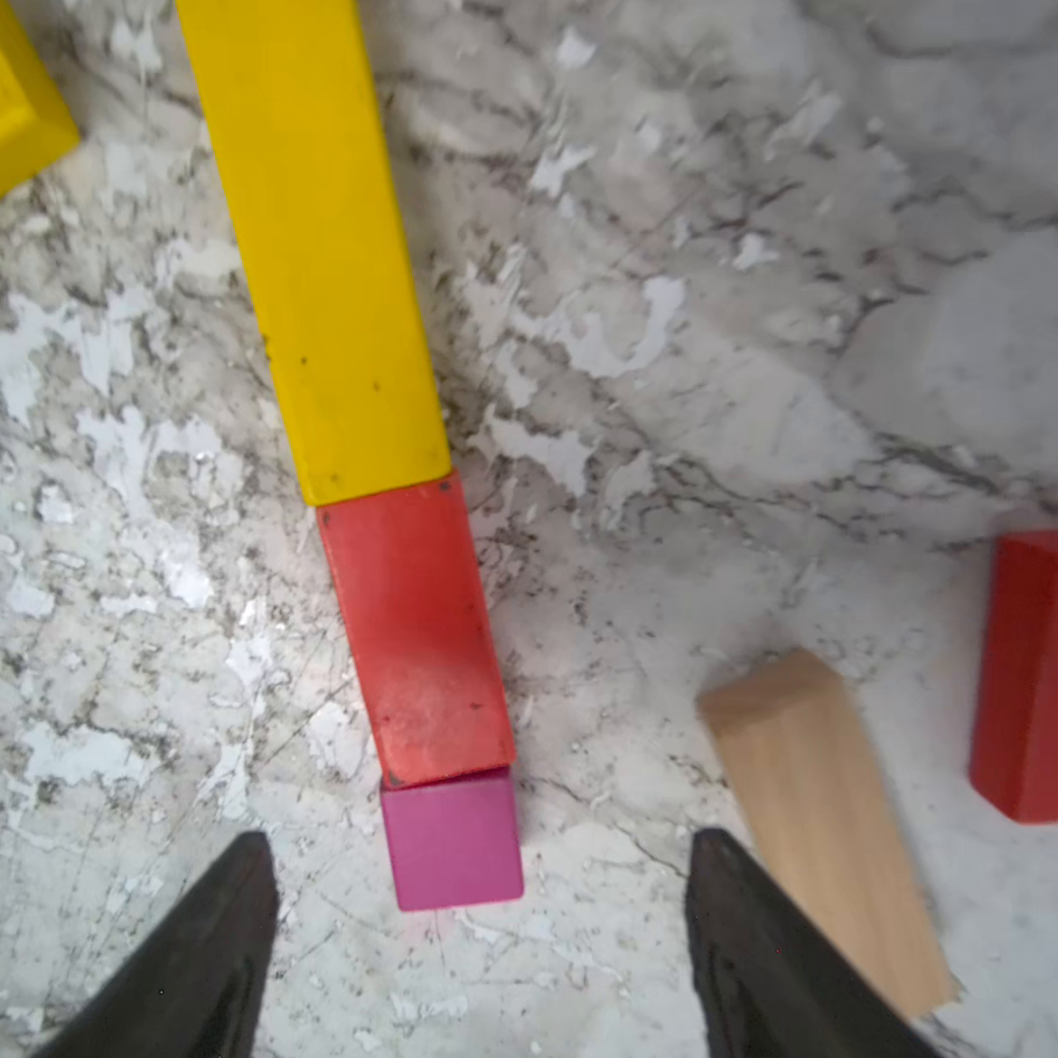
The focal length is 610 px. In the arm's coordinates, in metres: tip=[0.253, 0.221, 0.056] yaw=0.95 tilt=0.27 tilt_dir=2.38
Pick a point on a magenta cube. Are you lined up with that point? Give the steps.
Magenta cube: pixel (452, 831)
Where the gripper would land: (462, 742)
Offset right in the picture ≈ -0.003 m
Offset up in the picture ≈ -0.020 m
Picture right, in the arm's axes = (cos(yaw), sin(yaw)) = (cos(0.95), sin(0.95)) = (0.582, 0.813)
Picture up, in the arm's axes = (-sin(yaw), cos(yaw)) = (-0.813, 0.582)
Move = offset right * picture right + offset up * picture up = -0.003 * (0.582, 0.813) + (-0.020) * (-0.813, 0.582) = (0.015, -0.014) m
New position = tip + move = (0.253, 0.221) + (0.015, -0.014) = (0.268, 0.207) m
Distance to move = sqrt(0.015^2 + (-0.014)^2) = 0.021 m
Lined up (within 0.02 m)? 0.021 >= 0.02, so no
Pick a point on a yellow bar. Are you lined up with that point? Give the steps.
Yellow bar: pixel (276, 41)
Where the gripper would land: (462, 742)
Offset right in the picture ≈ -0.033 m
Offset up in the picture ≈ 0.123 m
Picture right, in the arm's axes = (cos(yaw), sin(yaw)) = (cos(0.95), sin(0.95)) = (0.582, 0.813)
Picture up, in the arm's axes = (-sin(yaw), cos(yaw)) = (-0.813, 0.582)
Move = offset right * picture right + offset up * picture up = -0.033 * (0.582, 0.813) + 0.123 * (-0.813, 0.582) = (-0.119, 0.045) m
New position = tip + move = (0.253, 0.221) + (-0.119, 0.045) = (0.134, 0.266) m
Distance to move = sqrt((-0.119)^2 + 0.045^2) = 0.127 m
Lined up (within 0.02 m)? 0.127 >= 0.02, so no
